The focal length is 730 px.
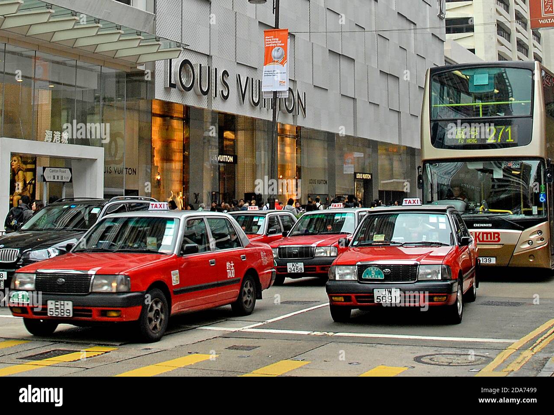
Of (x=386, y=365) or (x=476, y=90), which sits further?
(x=476, y=90)

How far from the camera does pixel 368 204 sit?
47.6 m

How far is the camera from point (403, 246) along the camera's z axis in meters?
10.7

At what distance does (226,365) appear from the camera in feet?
25.0

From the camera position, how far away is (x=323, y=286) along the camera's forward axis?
1625 cm

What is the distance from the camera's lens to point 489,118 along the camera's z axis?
52.8ft

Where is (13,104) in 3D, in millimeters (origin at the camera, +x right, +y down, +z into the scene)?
(-8142, -3174, 22463)

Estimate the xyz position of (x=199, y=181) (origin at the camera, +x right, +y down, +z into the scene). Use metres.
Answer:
(-3.29, -1.09, 30.68)

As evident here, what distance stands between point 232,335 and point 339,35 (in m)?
33.9

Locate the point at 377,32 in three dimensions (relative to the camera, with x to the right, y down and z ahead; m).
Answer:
(6.44, -11.23, 46.46)

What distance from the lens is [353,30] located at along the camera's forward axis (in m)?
43.2

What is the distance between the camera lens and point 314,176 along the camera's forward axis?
4059 cm

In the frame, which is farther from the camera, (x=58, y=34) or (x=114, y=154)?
(x=114, y=154)

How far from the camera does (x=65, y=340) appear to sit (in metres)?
9.19

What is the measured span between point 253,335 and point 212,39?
2214 cm

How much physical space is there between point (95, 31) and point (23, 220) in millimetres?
7729

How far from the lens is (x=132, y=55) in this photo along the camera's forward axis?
24.5 m

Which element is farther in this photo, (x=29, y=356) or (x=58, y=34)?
(x=58, y=34)

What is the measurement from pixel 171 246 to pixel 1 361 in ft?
8.51
